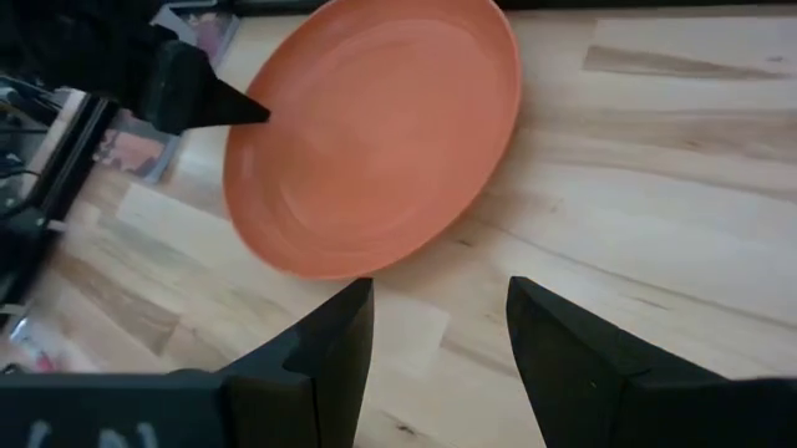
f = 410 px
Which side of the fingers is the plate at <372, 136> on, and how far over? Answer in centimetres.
From here, 3.5 cm to the left.

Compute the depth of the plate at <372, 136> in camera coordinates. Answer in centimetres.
Roughly 32.1 cm.

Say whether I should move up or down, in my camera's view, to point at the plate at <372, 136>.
Up in the wrist-cam view.

